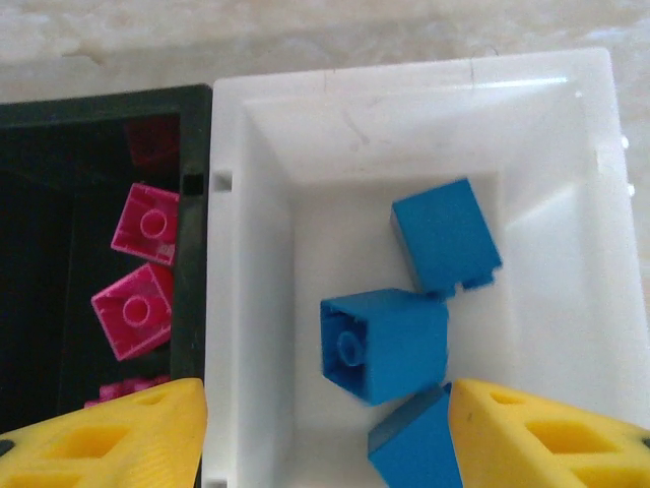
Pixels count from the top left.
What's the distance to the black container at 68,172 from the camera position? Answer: 178mm
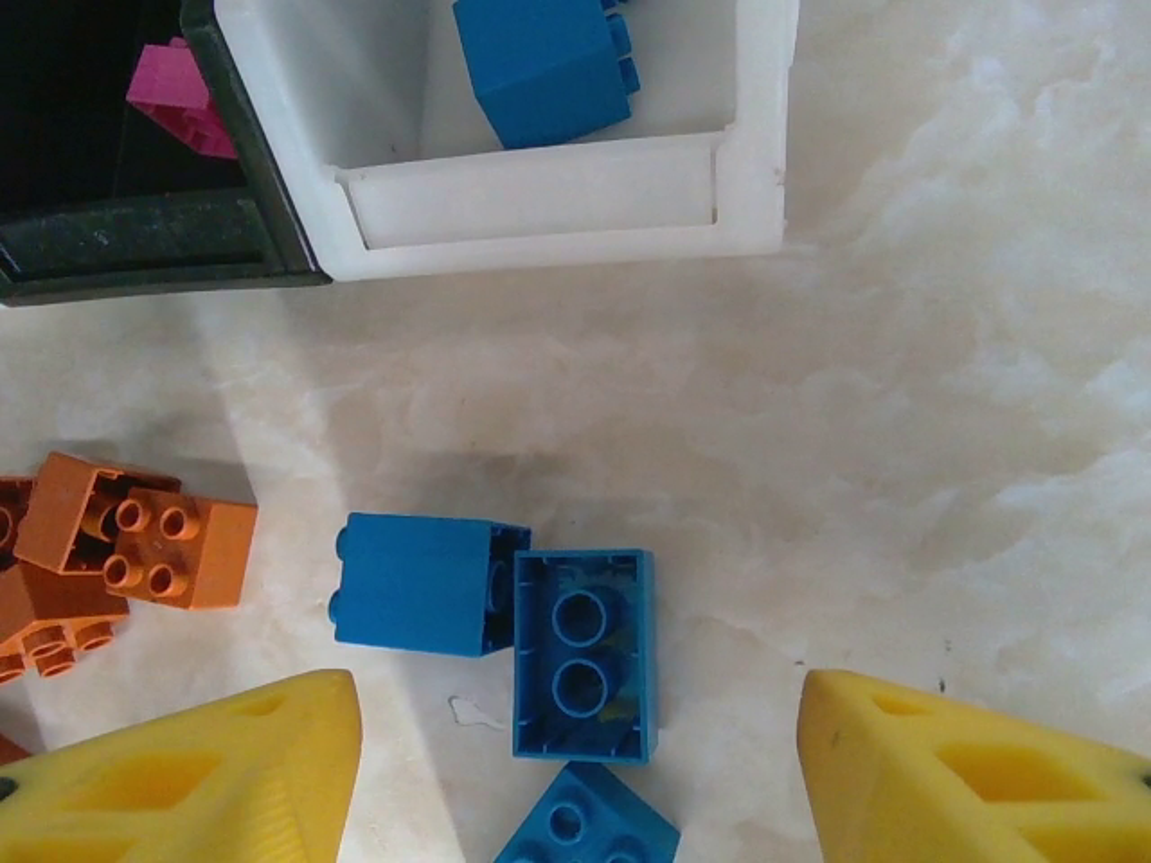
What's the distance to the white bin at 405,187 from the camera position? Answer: 174mm
